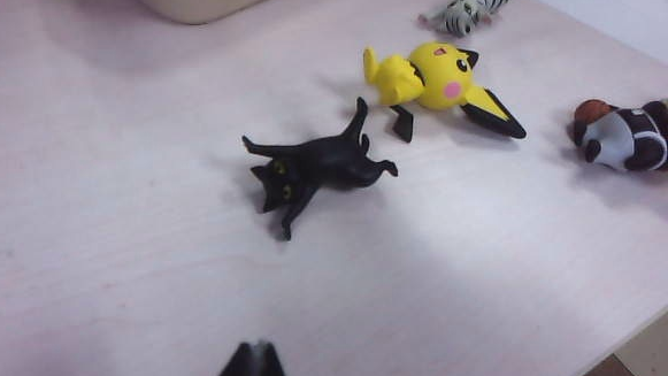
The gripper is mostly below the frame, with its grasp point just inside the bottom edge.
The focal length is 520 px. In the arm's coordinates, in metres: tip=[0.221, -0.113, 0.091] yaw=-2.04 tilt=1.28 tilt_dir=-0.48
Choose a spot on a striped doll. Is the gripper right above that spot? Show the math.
Striped doll: at (473, 6)
Going straight down, the gripper lands: below the image
Gap right in the image ≈ 0.096 m
Gap up in the image ≈ 0.219 m
Image right, in the arm's axes = (cos(yaw), sin(yaw)) = (cos(-2.04), sin(-2.04)) = (-0.452, -0.892)
Image up, in the arm's axes = (-sin(yaw), cos(yaw)) = (0.892, -0.452)
Move = gap right × image right + gap up × image up = 0.096 × (-0.452, -0.892) + 0.219 × (0.892, -0.452) = (0.152, -0.185) m
Goal = tip + move = (0.221, -0.113) + (0.152, -0.185) = (0.373, -0.298) m
Length of the move = √(0.152² + (-0.185)²) = 0.239 m
Lined up (within 0.02 m)? 0.239 ≥ 0.02, so no
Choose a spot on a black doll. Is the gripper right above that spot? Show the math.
Black doll: at (329, 161)
Going straight down, the gripper lands: below the image
Gap right in the image ≈ 0.018 m
Gap up in the image ≈ 0.098 m
Image right, in the arm's axes = (cos(yaw), sin(yaw)) = (cos(-2.04), sin(-2.04)) = (-0.452, -0.892)
Image up, in the arm's axes = (-sin(yaw), cos(yaw)) = (0.892, -0.452)
Move = gap right × image right + gap up × image up = 0.018 × (-0.452, -0.892) + 0.098 × (0.892, -0.452) = (0.079, -0.060) m
Goal = tip + move = (0.221, -0.113) + (0.079, -0.060) = (0.300, -0.173) m
Length of the move = √(0.079² + (-0.060)²) = 0.099 m
Lined up (within 0.02 m)? 0.099 ≥ 0.02, so no
